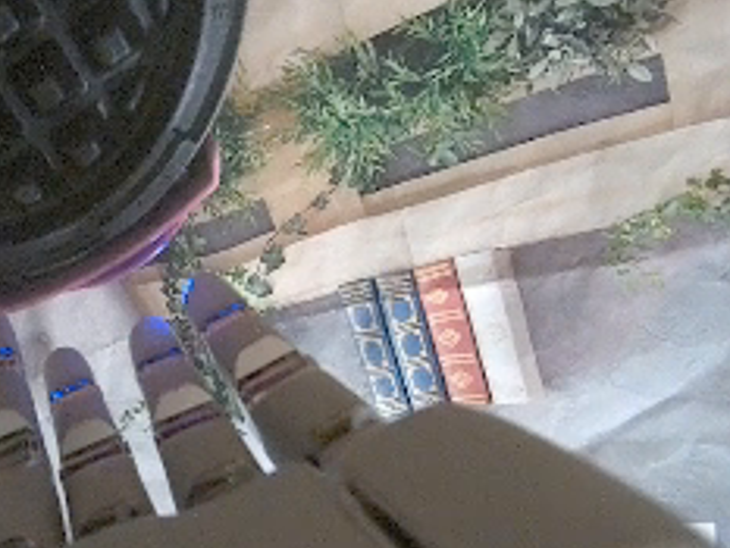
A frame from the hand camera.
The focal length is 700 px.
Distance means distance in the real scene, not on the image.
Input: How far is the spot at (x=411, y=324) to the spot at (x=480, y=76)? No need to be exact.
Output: about 20 cm
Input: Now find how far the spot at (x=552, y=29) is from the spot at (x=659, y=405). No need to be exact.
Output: about 30 cm
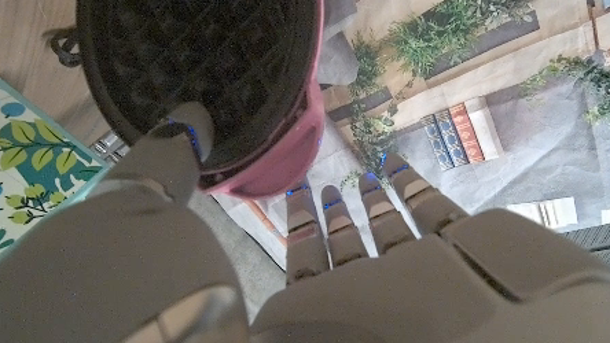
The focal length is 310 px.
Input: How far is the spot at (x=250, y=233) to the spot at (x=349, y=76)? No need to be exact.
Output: about 71 cm
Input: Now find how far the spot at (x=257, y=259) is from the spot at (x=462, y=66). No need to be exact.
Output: about 93 cm
